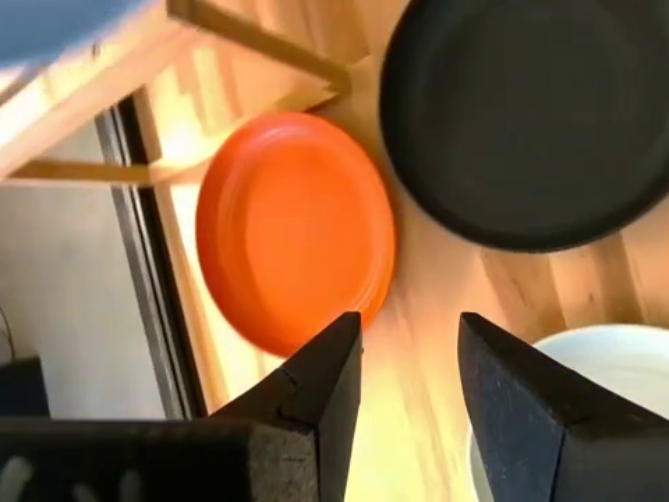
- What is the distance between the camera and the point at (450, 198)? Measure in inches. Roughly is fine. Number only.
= 12
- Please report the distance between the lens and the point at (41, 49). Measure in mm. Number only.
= 160
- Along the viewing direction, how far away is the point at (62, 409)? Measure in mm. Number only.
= 2388
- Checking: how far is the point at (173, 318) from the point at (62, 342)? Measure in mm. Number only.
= 2207
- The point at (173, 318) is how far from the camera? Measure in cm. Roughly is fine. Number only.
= 48
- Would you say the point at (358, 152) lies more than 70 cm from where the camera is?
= No
